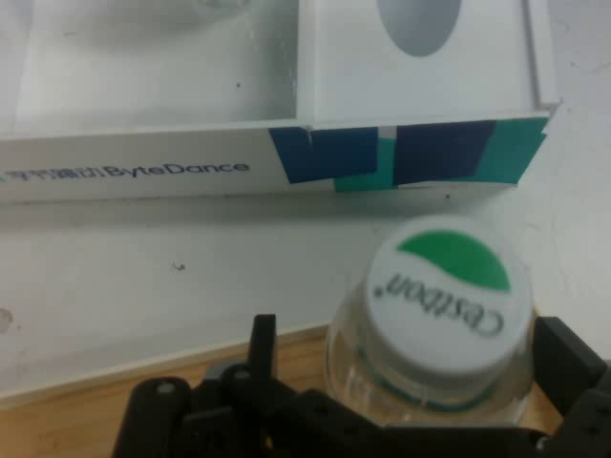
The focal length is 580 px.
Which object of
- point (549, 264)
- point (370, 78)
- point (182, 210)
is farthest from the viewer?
point (182, 210)

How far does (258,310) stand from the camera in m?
0.306

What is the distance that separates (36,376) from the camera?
1.024 ft

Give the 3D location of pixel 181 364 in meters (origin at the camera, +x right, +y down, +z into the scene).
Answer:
(-0.064, 0.071, 0.300)

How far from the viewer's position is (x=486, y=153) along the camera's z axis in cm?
26.9

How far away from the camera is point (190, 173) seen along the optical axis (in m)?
0.296

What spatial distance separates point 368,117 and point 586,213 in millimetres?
134

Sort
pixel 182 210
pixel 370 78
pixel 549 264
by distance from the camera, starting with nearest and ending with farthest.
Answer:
pixel 370 78
pixel 549 264
pixel 182 210

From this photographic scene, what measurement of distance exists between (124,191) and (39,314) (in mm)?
82

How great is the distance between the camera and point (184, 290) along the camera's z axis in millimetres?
315

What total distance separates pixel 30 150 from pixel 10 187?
56 millimetres

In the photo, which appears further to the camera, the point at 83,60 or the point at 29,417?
the point at 83,60

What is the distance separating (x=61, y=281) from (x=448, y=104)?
22.8 cm

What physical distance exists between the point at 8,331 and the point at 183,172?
13.5cm

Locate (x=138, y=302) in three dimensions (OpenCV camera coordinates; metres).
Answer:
(-0.091, 0.041, 0.316)

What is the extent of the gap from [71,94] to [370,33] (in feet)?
0.654

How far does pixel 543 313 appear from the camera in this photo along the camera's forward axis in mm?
288

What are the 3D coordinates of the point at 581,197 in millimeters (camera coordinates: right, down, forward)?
(143, -16, 302)

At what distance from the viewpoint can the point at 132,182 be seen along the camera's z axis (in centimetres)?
30.9

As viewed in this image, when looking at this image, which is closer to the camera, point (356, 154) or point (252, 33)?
point (356, 154)

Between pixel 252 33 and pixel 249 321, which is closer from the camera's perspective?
pixel 249 321

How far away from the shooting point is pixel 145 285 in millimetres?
319

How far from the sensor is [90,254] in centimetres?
32.8
